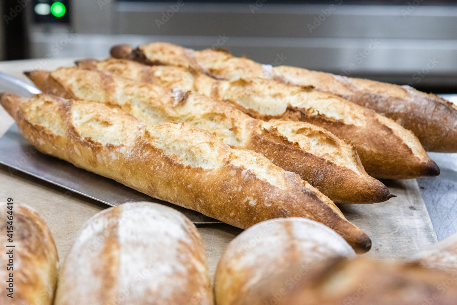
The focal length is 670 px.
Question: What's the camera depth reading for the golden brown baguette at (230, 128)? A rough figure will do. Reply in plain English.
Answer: From the lens, the golden brown baguette at (230, 128) is about 71 cm away.

